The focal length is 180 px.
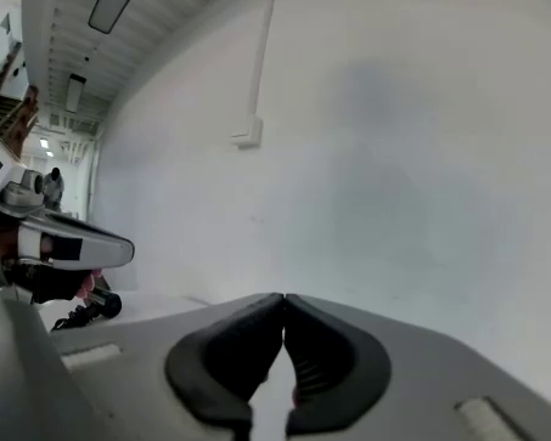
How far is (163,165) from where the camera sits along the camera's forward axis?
0.839 m

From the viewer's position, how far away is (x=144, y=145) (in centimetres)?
101.2

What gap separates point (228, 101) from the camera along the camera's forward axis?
60.0cm

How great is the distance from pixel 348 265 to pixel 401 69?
504 mm

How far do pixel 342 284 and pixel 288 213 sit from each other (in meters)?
0.221

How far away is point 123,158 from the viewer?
1264mm

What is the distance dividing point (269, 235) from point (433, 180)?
420 millimetres

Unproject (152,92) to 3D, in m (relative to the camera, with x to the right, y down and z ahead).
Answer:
(-0.926, -0.917, 1.034)

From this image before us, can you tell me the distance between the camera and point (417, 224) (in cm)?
32.0

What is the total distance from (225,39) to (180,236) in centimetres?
95.4

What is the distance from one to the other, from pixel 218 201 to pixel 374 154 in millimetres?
494

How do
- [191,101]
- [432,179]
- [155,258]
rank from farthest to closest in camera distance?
1. [155,258]
2. [191,101]
3. [432,179]

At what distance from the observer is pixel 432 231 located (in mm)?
304

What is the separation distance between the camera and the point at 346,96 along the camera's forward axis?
1.265 feet

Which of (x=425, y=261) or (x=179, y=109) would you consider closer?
(x=425, y=261)

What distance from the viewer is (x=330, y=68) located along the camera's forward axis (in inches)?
15.77

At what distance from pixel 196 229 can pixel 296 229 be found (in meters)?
0.416

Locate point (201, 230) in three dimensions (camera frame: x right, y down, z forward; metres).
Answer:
(-0.276, 0.039, 0.664)

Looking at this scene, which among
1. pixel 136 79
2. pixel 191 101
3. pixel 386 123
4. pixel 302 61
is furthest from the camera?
pixel 136 79

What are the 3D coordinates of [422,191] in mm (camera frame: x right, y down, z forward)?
(305, -55, 312)

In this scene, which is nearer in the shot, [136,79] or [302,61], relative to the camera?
[302,61]

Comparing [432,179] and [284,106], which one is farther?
[284,106]

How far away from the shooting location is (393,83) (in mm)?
322
